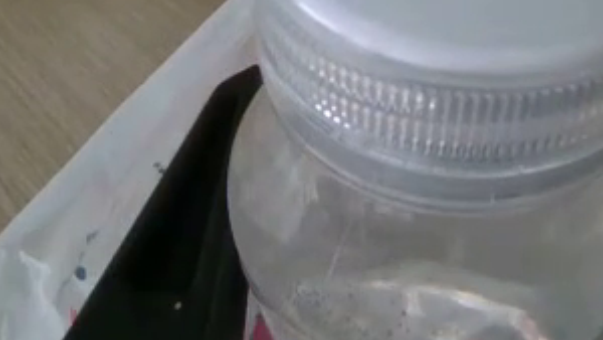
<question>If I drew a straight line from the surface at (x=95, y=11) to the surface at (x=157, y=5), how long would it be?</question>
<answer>~3.5 cm</answer>
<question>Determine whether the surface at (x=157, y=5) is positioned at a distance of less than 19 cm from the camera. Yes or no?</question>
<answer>no</answer>
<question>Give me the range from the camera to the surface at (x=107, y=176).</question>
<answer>~21.1 cm</answer>
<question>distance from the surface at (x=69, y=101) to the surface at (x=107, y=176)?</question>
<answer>~14.6 cm</answer>
